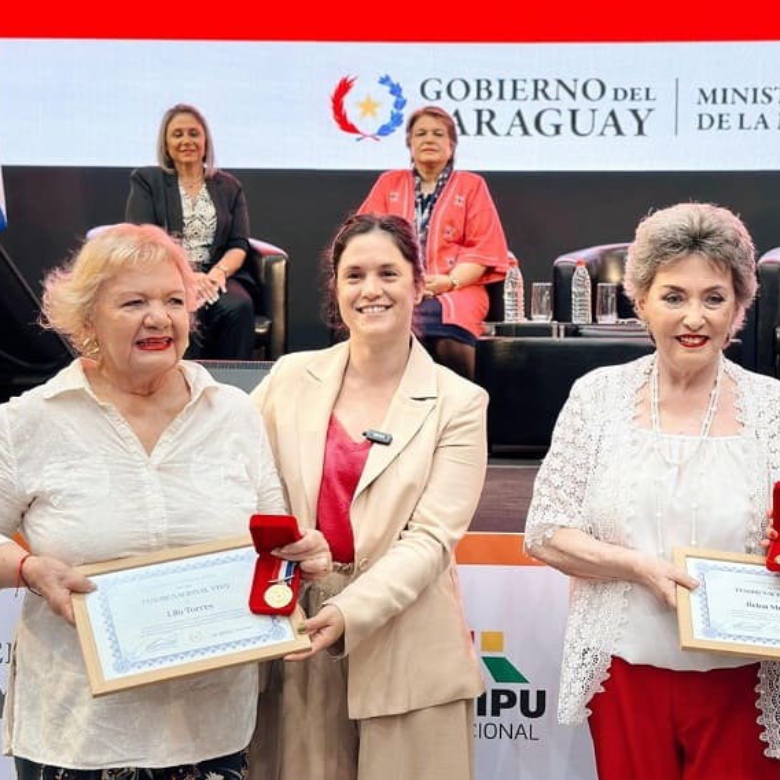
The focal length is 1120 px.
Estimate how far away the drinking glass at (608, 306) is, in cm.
548.0
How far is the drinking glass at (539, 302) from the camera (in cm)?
548.4
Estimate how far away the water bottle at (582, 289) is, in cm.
590.6
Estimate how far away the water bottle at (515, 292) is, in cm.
585.2
